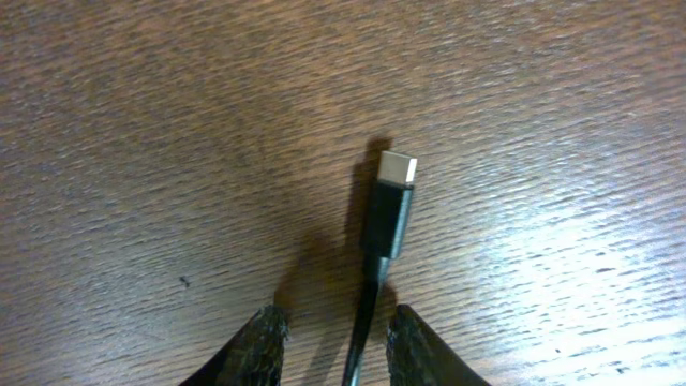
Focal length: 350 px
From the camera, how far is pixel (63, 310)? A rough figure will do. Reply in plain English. Relative to the camera, pixel (63, 310) sits at a depth of 10 centimetres.
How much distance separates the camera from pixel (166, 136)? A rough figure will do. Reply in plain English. Judging by eye, pixel (166, 136) is 8 centimetres from the camera.
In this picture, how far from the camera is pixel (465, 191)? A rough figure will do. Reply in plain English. Pixel (465, 191) has a depth from the camera of 9 centimetres.
